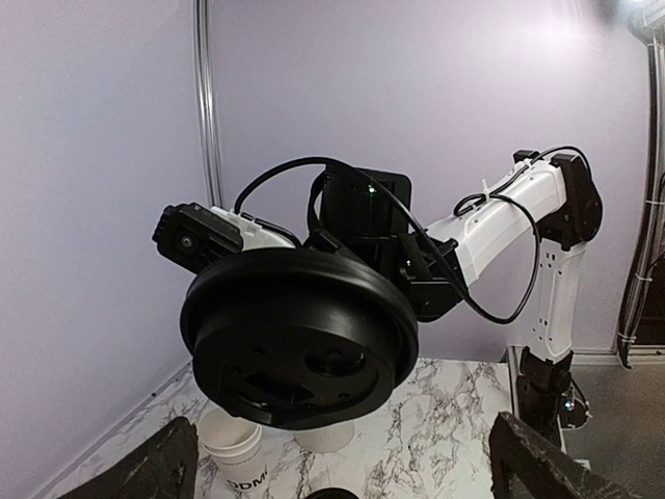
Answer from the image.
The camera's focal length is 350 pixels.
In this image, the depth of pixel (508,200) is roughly 32 cm.
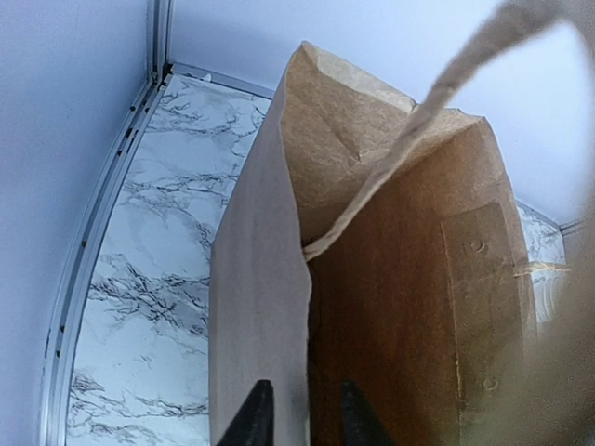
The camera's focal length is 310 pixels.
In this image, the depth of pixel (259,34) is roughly 42 cm.
